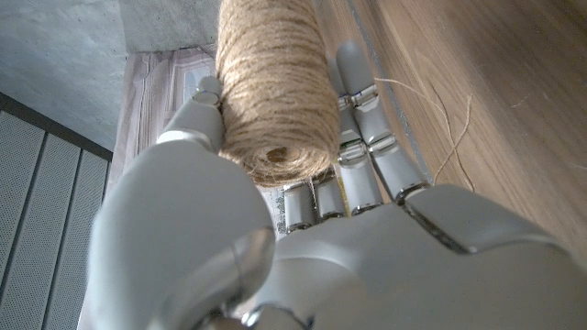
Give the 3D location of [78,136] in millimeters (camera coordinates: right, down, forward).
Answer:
(-1359, -203, 1317)

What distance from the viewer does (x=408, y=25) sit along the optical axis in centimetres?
34.7

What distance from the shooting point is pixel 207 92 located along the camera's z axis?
0.094 metres

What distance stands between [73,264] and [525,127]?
5.762ft

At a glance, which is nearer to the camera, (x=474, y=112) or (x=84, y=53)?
(x=474, y=112)

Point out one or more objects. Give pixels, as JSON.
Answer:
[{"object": "thin loose strand", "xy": [447, 124]}]

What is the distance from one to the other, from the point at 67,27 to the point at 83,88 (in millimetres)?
329

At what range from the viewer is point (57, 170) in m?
1.164

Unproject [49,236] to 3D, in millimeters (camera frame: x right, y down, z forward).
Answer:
(-1225, 313, 1043)

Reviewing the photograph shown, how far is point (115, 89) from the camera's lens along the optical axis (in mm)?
1080

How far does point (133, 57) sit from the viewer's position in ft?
3.000

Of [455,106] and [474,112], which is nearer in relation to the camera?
[474,112]

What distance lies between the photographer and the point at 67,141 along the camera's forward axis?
4.103 ft

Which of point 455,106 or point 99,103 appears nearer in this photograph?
point 455,106

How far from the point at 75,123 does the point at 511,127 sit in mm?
1851

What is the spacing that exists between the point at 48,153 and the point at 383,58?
67.69 inches

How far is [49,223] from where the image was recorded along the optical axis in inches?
41.86

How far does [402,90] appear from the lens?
0.392 metres
